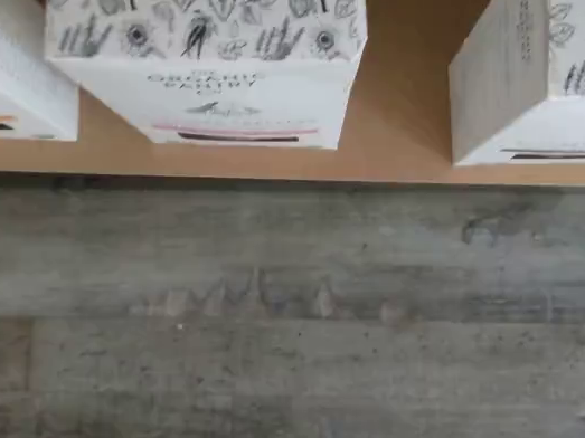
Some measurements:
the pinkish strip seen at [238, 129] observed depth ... 0.364 meters
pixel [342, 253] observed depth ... 0.498 meters
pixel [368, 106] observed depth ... 0.435 meters
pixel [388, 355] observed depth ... 0.489 meters
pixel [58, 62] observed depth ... 0.260 meters
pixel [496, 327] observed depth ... 0.489 meters
